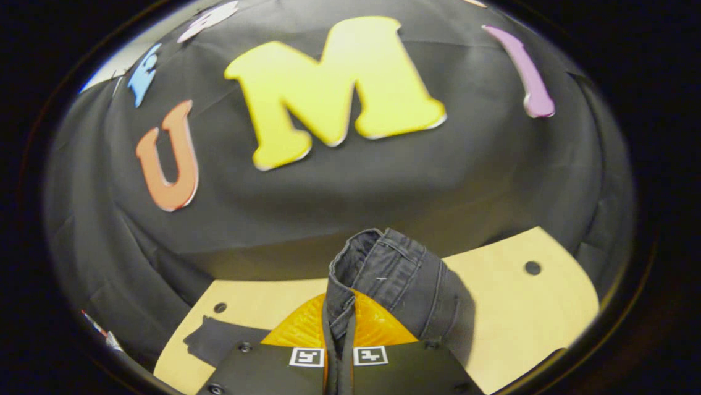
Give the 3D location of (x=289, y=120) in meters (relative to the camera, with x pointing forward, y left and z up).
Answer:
(0.326, 0.107, 0.162)

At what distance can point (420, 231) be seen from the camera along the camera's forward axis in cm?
39.8

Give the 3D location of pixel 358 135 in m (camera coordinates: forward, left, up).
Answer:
(0.326, -0.015, 0.122)

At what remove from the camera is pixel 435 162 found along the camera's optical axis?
0.327m

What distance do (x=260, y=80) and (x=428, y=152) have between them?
0.355m

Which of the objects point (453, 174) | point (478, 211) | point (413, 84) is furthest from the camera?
point (478, 211)

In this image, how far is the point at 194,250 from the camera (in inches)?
17.19

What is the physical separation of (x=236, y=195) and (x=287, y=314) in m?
0.346

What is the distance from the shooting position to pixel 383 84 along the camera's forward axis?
296mm

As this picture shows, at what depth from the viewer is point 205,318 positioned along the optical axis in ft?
1.165

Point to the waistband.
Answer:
(385, 274)

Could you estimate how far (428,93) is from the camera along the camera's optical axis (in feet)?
0.951

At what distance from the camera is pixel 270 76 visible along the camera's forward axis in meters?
0.298

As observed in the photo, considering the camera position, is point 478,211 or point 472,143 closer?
point 472,143

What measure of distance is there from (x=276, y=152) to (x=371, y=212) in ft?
0.725

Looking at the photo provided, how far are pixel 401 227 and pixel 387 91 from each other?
0.297 metres

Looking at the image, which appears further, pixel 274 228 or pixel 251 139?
pixel 274 228

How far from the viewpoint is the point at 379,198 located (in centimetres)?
35.9
